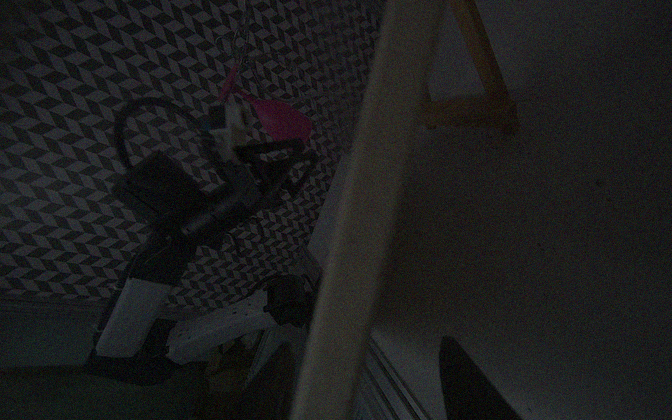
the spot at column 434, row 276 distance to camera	337 mm
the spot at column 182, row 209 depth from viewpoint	317 mm
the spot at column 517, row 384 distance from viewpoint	236 mm
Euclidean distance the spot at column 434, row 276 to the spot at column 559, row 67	286 mm
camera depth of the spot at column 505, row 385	242 mm
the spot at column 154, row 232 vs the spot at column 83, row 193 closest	The spot at column 154, row 232
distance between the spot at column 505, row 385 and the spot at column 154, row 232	461 mm
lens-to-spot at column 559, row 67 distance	283 mm
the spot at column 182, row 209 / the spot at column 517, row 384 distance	435 mm
